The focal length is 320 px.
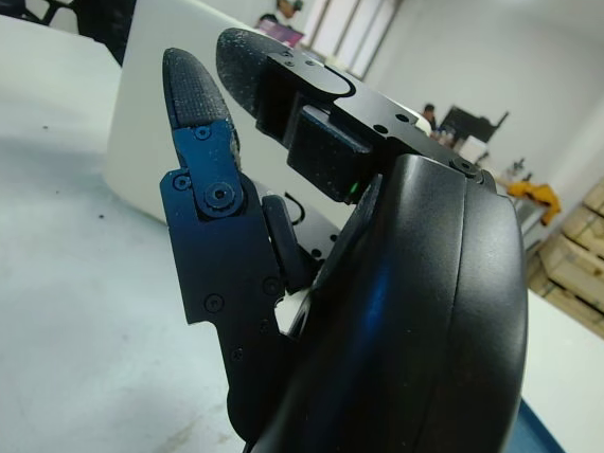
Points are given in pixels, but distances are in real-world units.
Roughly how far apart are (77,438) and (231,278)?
0.414 ft

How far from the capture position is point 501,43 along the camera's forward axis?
2991 mm

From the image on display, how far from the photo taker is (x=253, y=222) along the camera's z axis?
0.248 ft

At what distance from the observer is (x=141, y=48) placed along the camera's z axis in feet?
0.722

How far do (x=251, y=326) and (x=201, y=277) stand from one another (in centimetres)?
1.6

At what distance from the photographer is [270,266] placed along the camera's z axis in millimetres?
73

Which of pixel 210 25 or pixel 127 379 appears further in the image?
pixel 210 25

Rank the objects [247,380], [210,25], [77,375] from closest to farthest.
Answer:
[247,380]
[77,375]
[210,25]

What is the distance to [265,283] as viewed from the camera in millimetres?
72

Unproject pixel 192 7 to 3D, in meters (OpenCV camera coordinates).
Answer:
(-0.071, -0.142, 0.205)

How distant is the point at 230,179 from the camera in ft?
0.254

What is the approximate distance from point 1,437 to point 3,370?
0.031m

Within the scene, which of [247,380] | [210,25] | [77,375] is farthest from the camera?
[210,25]

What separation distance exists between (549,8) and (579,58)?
1.711 ft

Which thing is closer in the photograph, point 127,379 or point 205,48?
point 127,379

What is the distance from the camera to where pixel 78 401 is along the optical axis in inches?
5.62

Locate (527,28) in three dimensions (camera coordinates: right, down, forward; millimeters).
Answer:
(2026, -1788, 2840)

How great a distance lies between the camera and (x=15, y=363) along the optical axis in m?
0.144

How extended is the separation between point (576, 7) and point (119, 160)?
12.477 ft

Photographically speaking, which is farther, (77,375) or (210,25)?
(210,25)

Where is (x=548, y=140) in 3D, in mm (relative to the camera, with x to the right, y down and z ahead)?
(2168, -760, 2799)

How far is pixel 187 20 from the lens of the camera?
0.684 feet

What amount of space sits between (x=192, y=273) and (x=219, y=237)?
0.010 meters
